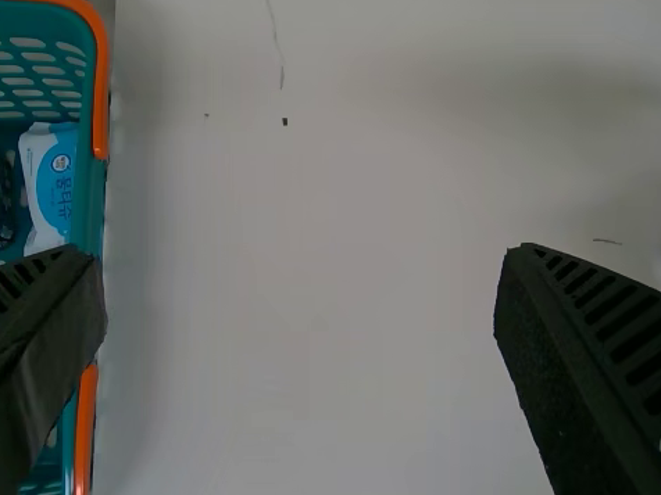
<question>is pixel (121, 45) more distant from the lens than the white-and-blue packet @ (50, 179)</question>
<answer>No.</answer>
<question>Could you figure out which of pixel (486, 474) and pixel (22, 293) is farther away?</question>
<answer>Pixel (486, 474).</answer>
<question>Camera-to-pixel (624, 172) range? (in inches) No need to be exact. Say it as you would aloud.</question>
<answer>Sixteen inches.</answer>
<question>Along the viewing direction, how far away is pixel (239, 11)? (in inches) No need to be exact. Say it as you would aloud.</question>
<answer>Sixteen inches.</answer>
